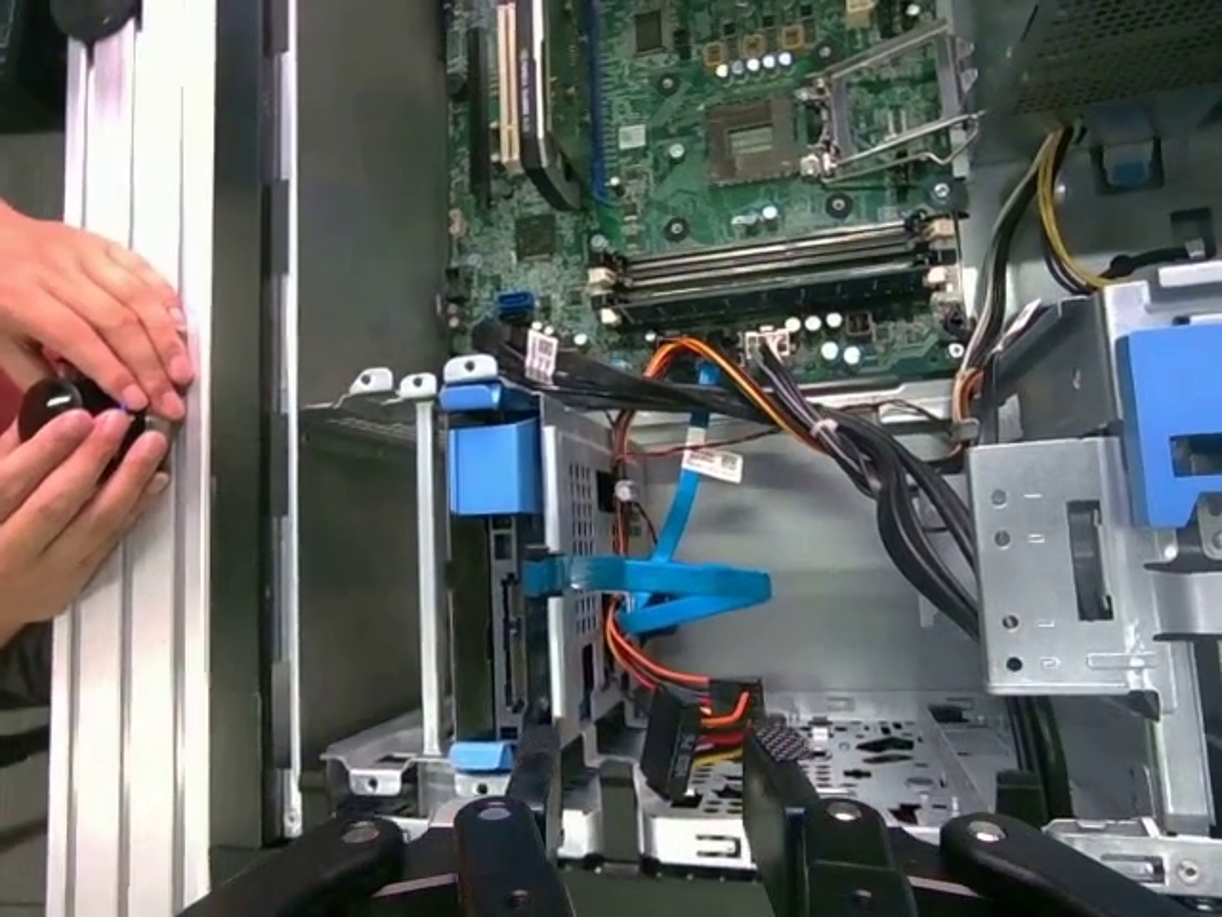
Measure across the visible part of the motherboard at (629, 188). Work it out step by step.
True size ~ 24.9 cm
Opposite edges: (450, 187), (960, 191)
Size in pixels = sqrt((960 - 450)**2 + (191 - 187)**2) = 510 px
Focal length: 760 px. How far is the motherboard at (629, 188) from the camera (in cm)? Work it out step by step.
Distance from the camera = focal length * true size / size in pixels = 760 * 24.9 / 510 = 37.1 cm
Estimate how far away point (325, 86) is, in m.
0.273
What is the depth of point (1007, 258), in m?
0.322
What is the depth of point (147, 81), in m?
0.489
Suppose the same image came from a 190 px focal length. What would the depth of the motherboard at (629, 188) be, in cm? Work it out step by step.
Distance from the camera = focal length * true size / size in pixels = 190 * 24.9 / 510 = 9.3 cm
